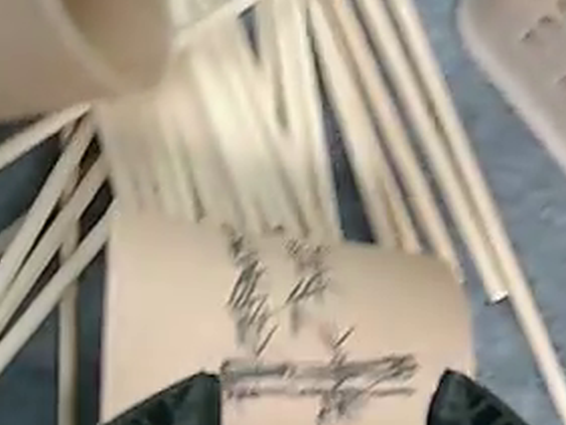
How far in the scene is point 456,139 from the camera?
11.01 inches

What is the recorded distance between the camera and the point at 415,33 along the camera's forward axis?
28.3cm

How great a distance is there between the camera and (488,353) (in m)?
0.275

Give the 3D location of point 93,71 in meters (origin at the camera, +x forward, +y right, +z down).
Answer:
(0.210, -0.044, -0.033)

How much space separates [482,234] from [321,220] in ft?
0.164

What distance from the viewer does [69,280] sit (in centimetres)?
27.0

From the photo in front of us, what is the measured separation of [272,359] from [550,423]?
0.119 meters

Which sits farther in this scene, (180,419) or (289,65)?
(289,65)

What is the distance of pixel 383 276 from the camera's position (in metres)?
0.215

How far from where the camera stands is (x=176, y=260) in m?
0.196

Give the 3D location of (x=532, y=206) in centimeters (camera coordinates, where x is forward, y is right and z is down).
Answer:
(28.2, 7.7, -0.2)

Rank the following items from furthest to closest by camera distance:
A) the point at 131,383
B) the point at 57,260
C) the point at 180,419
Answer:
the point at 57,260 → the point at 131,383 → the point at 180,419

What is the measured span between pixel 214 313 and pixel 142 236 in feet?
0.077

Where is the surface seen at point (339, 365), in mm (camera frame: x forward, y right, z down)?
(199, 12, 34)

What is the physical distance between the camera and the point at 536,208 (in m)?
0.282

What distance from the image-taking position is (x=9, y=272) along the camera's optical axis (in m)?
0.270

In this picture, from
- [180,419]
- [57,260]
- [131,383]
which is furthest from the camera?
[57,260]

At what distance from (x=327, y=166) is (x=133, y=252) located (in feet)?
0.327

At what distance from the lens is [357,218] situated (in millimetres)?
279

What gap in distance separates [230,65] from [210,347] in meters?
0.114

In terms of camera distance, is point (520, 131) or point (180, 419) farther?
point (520, 131)

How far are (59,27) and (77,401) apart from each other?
0.391 ft

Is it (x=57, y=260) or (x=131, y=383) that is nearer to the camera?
(x=131, y=383)
